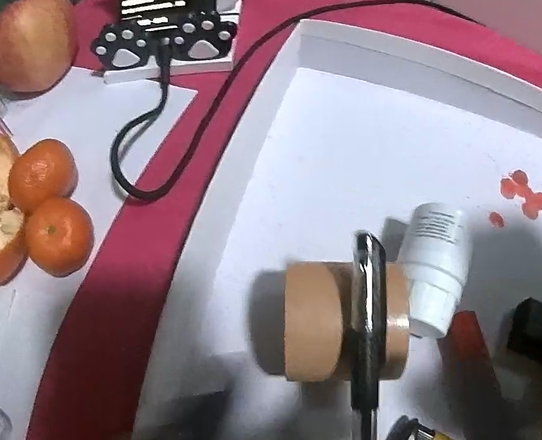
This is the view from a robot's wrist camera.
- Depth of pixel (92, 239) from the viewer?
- ~20.6 cm
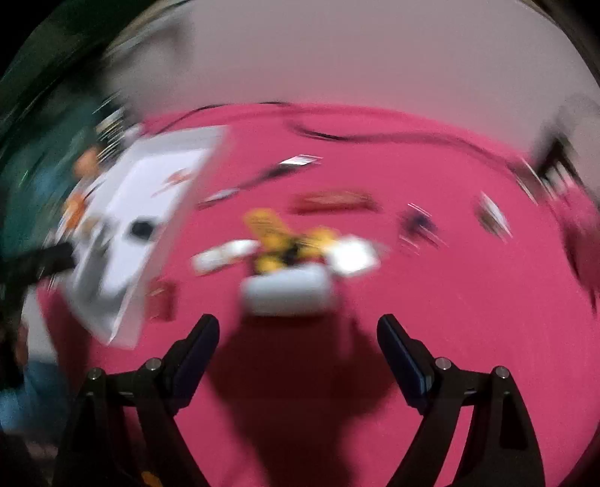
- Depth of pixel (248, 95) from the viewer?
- ~34.3 cm
